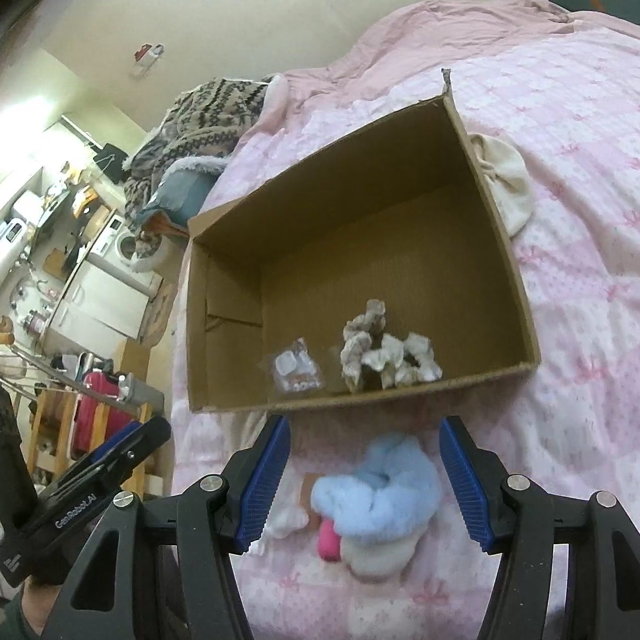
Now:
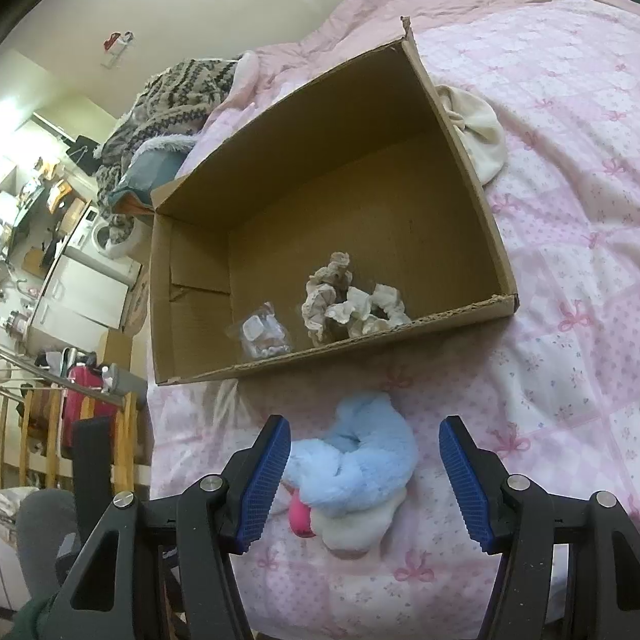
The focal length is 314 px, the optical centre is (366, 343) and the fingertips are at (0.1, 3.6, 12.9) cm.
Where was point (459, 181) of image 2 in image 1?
[492, 239]
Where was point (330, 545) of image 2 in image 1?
[357, 572]
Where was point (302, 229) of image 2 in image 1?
[337, 271]
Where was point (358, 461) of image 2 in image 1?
[389, 498]
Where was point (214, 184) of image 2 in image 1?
[253, 220]
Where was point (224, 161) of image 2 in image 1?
[264, 200]
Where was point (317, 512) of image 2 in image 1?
[347, 541]
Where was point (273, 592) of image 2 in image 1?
[292, 610]
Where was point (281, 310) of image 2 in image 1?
[313, 347]
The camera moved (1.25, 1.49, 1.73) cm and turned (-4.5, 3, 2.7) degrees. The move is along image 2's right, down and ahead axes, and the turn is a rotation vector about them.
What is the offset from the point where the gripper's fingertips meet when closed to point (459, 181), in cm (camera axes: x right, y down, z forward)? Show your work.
Same point in image 1: (492, 239)
Lens distortion: too large to triangulate
Depth by eye: about 21.8 cm
Right of the camera: about 7.4 cm
Down from the camera: about -12.9 cm
From the fingertips = (right, down, depth) - fingertips = (7.4, -12.9, 21.8) - (0.1, 3.6, 12.9) = (7.3, -16.5, 8.9) cm
Between the fingers? no
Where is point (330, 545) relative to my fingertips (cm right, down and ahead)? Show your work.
Same point in image 1: (357, 572)
Lens distortion: too large to triangulate
Depth by eye: about 14.7 cm
Right of the camera: about -2.0 cm
Down from the camera: about 11.2 cm
From the fingertips = (right, down, depth) - fingertips = (-2.0, 11.2, 14.7) - (0.1, 3.6, 12.9) = (-2.1, 7.6, 1.8) cm
Between the fingers? no
